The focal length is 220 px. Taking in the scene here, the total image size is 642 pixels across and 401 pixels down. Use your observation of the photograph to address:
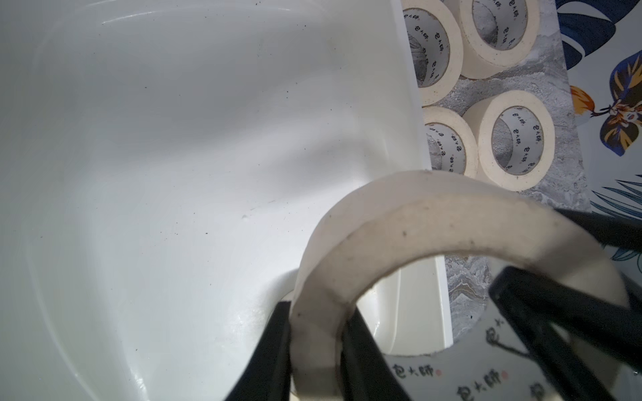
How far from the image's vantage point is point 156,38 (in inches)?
8.77

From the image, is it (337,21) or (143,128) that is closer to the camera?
(143,128)

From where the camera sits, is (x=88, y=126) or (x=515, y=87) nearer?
(x=88, y=126)

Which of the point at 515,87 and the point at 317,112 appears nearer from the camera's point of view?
the point at 317,112

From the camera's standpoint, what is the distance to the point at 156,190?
0.227m

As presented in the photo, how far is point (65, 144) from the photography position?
21.0cm

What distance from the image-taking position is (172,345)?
23.3 centimetres

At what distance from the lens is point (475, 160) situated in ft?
0.853

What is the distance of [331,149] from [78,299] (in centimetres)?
28.9

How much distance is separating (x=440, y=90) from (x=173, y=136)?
29.0cm

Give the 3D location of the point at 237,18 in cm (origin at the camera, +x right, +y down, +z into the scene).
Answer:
(-8.3, -16.7, 23.7)

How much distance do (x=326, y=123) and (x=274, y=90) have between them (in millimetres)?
66

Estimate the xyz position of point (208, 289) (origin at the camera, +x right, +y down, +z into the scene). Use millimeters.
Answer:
(-114, 101, 239)

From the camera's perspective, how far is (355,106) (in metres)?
0.265

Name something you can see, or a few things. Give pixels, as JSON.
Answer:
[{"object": "cream art tape roll", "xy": [434, 222]}]

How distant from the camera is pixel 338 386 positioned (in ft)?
0.258

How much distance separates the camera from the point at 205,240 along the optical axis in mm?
237

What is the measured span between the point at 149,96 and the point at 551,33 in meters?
0.526
